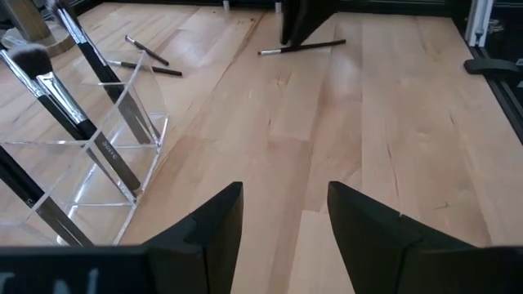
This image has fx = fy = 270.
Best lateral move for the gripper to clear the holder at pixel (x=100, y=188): right.
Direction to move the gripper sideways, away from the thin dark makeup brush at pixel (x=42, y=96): right.
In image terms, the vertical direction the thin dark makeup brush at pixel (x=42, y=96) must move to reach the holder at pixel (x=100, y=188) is down.
